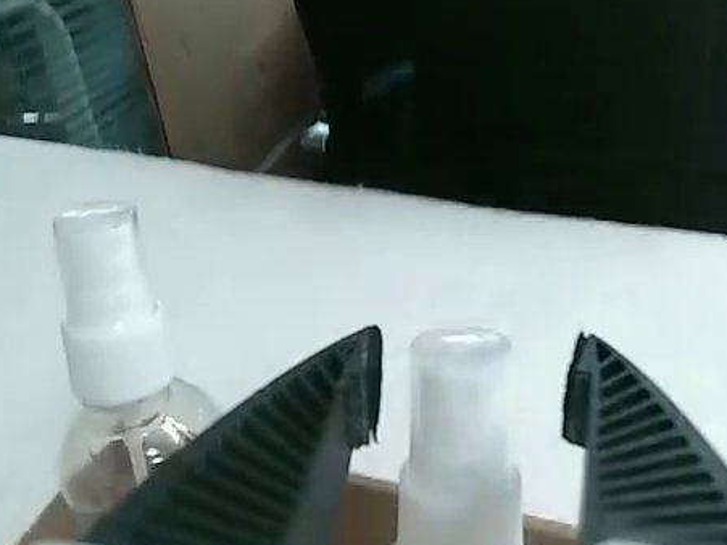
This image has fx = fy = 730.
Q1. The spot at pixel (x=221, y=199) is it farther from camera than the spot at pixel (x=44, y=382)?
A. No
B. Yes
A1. B

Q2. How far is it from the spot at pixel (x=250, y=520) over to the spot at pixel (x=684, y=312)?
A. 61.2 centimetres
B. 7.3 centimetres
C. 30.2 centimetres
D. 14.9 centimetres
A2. C

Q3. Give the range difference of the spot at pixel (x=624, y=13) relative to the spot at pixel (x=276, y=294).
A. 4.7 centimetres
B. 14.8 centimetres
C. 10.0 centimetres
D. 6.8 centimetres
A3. D

